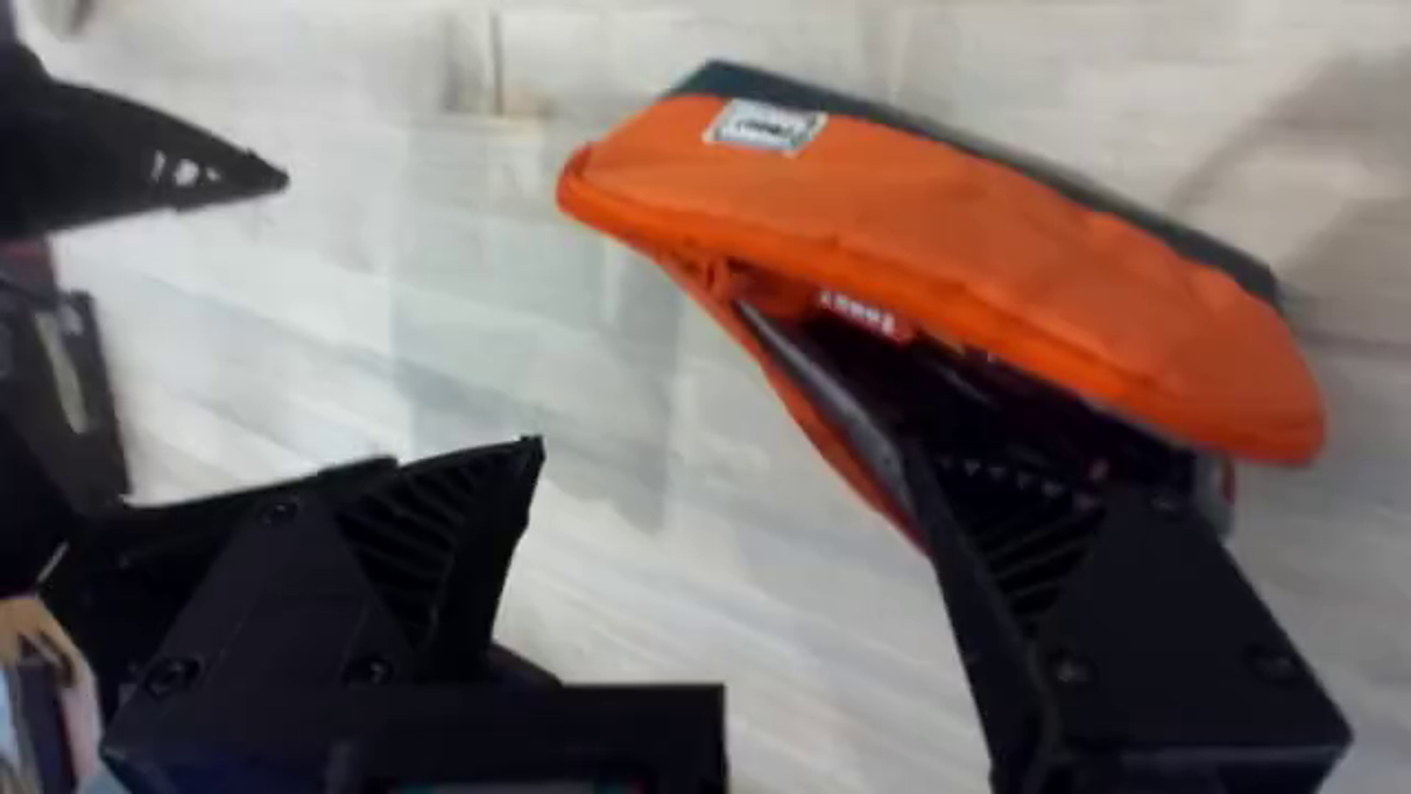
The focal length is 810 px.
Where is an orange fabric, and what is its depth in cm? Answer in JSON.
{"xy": [878, 217], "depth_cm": 20.0}
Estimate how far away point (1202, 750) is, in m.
0.10
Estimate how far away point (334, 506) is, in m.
0.15
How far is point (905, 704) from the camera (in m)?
0.32
